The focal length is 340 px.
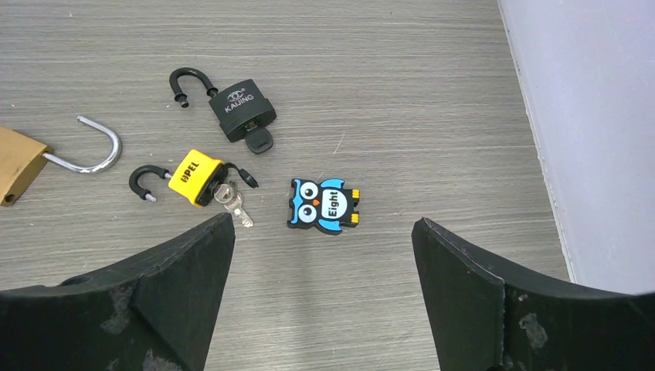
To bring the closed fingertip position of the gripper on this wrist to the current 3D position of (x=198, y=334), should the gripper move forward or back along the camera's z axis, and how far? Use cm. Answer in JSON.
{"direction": "back", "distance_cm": 3.7}

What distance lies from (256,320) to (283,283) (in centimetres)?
4.1

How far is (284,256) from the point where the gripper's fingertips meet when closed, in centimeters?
19.1

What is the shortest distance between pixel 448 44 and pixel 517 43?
0.10 m

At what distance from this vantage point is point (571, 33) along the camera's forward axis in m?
0.36

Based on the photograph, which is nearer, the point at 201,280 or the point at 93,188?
the point at 201,280

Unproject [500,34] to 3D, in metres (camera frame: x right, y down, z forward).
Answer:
(0.229, -0.204, 0.443)

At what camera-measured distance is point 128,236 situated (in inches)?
12.59

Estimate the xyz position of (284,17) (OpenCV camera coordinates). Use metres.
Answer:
(-0.056, -0.212, 0.416)

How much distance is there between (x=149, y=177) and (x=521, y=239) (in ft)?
1.31

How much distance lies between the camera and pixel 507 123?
402mm

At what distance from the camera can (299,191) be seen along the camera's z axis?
0.33 metres

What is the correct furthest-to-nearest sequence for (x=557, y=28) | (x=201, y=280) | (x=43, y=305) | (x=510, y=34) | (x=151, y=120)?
(x=510, y=34) > (x=557, y=28) > (x=151, y=120) > (x=201, y=280) > (x=43, y=305)

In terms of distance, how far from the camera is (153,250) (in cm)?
10.1

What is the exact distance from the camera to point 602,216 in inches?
13.26

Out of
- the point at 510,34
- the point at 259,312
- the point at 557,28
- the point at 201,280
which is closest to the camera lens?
the point at 201,280

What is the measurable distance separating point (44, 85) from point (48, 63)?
2.7 centimetres

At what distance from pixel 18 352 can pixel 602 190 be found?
1.420ft

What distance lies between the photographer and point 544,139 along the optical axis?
39.6cm

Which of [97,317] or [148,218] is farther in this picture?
[148,218]

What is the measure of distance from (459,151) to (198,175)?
0.28m

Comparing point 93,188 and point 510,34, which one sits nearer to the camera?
point 93,188

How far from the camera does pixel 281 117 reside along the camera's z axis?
374mm

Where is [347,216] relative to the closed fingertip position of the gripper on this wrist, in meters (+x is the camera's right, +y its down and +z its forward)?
(0.021, 0.013, 0.179)

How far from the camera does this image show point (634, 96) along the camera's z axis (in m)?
0.30

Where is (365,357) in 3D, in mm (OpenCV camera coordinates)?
(34, 159, 309)

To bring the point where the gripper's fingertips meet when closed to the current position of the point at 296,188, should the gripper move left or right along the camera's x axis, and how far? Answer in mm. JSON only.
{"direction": "left", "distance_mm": 29}
